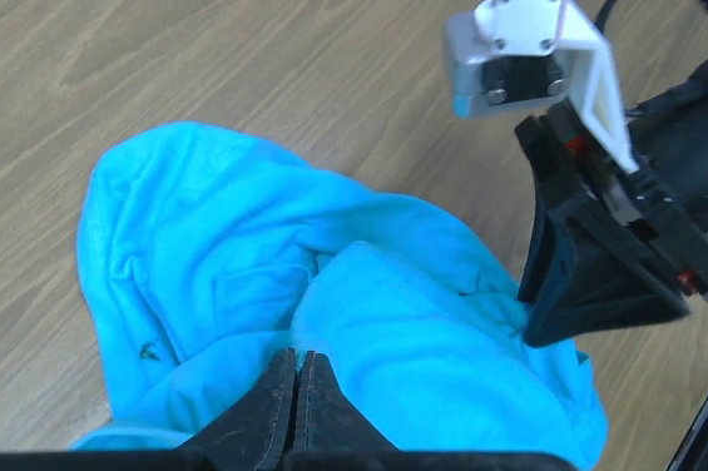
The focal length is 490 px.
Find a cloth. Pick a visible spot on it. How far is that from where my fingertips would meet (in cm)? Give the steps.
Where the fingertips would meet: at (302, 361), depth ≈ 14.9 cm
Cloth: at (227, 253), depth ≈ 26.0 cm
Ahead = object depth - fingertip depth = 26.0 - 14.9 = 11.1 cm
Right of the fingertips ≈ -4.4 cm
Down from the fingertips ≈ -4.5 cm
Straight-line distance = √(ahead² + right² + down²) = √(11.1² + (-4.4)² + (-4.5)²) = 12.8 cm
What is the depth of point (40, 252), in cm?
26.3
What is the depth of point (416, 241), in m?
0.303
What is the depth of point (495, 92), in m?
0.167
